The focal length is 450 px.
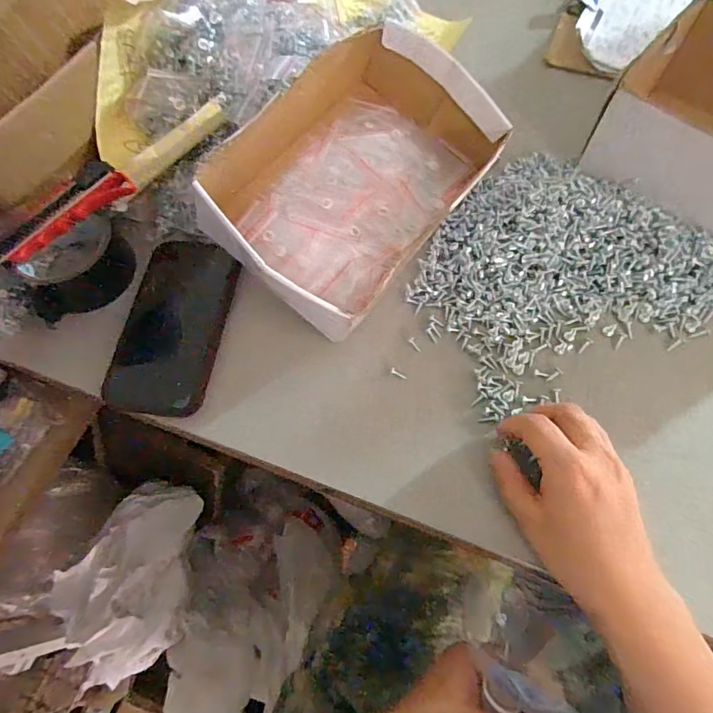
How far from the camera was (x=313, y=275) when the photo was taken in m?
0.376

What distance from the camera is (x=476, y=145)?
1.409 feet

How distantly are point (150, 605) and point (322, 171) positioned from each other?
578 mm

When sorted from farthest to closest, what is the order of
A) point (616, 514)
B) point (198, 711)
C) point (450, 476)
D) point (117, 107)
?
point (198, 711) → point (117, 107) → point (450, 476) → point (616, 514)

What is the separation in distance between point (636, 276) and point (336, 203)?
0.870 ft

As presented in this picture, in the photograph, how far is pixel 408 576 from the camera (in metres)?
0.472

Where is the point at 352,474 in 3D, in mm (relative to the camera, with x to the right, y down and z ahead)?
(-3, 88, 336)

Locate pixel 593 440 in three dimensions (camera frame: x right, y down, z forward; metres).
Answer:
(0.148, 0.052, 0.282)

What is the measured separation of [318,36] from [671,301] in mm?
421

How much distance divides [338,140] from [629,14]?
42.1cm

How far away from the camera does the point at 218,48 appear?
1.382 ft

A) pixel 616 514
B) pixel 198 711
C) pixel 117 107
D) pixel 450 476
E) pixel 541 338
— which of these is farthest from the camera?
pixel 198 711

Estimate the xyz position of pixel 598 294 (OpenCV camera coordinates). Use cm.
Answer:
(20.8, -5.3, 38.9)

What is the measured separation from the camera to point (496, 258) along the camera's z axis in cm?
39.0

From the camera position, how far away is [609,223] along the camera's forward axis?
1.278ft

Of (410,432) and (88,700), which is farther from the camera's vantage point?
(88,700)

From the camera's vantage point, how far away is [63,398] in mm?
445

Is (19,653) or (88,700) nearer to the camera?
(19,653)

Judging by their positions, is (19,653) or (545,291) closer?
(545,291)

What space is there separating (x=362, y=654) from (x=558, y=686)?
18.8cm

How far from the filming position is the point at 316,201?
0.402m

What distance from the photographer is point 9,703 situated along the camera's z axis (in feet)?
2.473

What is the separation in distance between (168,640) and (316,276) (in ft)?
1.823
